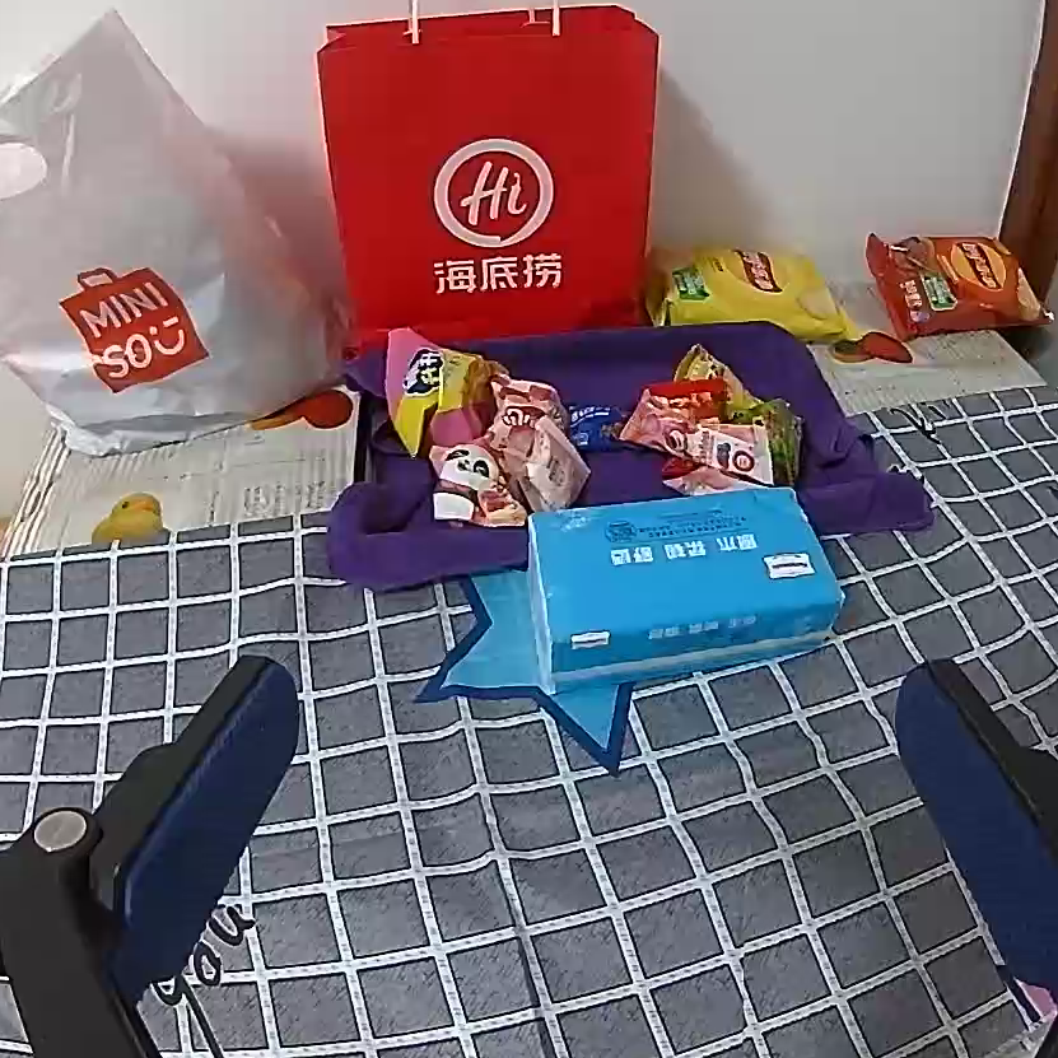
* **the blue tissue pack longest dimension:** 15.8 cm
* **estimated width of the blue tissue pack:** 9.3 cm
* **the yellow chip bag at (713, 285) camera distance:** 65.0 cm
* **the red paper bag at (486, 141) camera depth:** 50.2 cm
